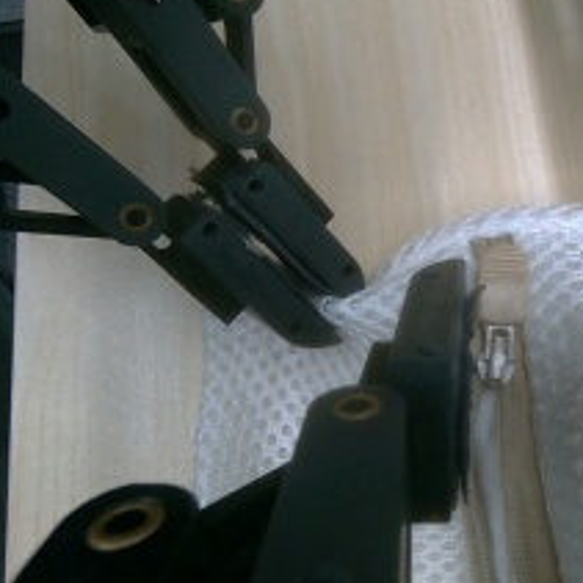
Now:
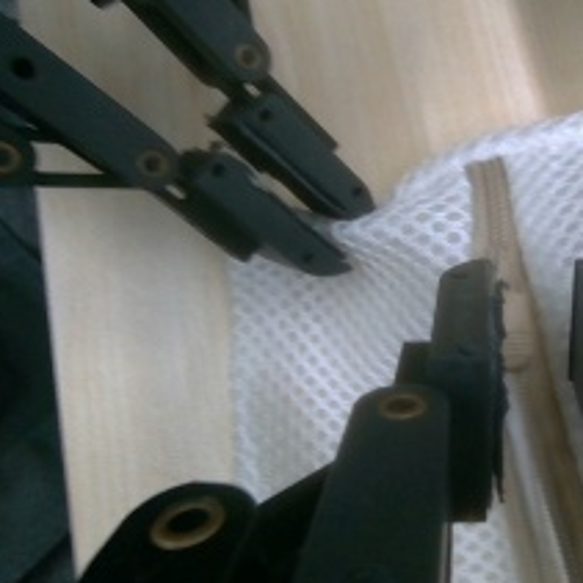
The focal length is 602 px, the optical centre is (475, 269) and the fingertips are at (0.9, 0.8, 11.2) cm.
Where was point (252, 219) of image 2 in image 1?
[240, 283]
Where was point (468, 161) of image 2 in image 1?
[474, 236]
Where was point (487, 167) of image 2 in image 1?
[494, 242]
